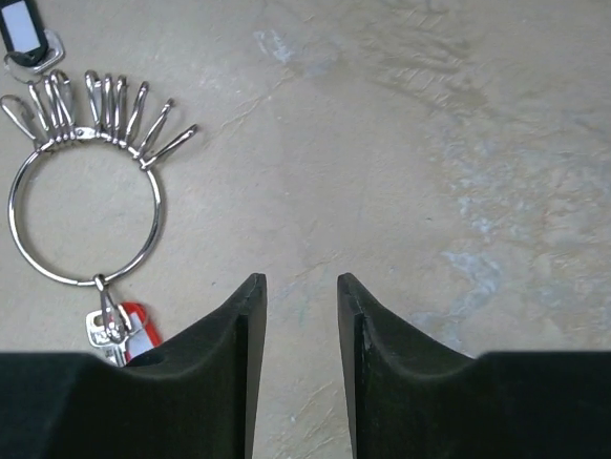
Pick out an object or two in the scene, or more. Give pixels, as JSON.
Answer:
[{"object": "keyring", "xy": [159, 214]}]

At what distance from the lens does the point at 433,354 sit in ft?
0.25

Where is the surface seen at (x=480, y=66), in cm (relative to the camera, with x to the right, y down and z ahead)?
(9.2, -8.6, 21.7)

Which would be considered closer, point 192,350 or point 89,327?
point 192,350

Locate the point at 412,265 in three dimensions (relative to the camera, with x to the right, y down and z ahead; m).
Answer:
(0.055, 0.018, 0.211)

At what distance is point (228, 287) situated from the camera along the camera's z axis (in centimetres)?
21.5

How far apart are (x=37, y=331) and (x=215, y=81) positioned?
0.544 feet

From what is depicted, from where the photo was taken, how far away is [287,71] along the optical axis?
0.22 meters

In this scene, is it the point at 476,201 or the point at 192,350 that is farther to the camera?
the point at 476,201

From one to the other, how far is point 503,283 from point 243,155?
150mm

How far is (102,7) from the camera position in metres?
0.23

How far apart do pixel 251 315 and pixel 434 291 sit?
5.25 inches

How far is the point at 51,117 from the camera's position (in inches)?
8.94

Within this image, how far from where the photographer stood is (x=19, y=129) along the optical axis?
0.23m

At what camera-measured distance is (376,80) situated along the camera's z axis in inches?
8.63

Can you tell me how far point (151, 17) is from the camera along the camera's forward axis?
22.9 cm

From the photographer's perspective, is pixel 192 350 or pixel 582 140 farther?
pixel 582 140

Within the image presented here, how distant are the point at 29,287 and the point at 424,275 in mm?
211
